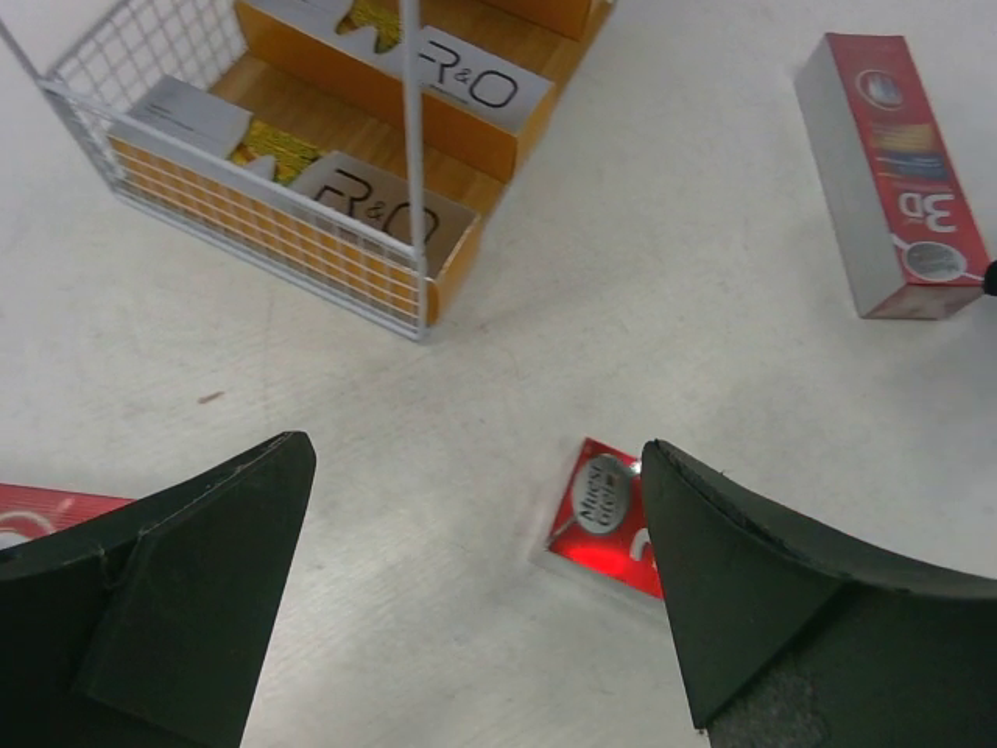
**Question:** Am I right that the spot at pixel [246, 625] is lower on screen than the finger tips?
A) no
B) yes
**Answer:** B

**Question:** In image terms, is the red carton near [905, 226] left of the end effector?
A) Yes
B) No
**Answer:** B

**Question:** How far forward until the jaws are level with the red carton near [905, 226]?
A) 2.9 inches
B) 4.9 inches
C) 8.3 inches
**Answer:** C

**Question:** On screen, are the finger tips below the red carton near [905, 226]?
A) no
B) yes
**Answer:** B

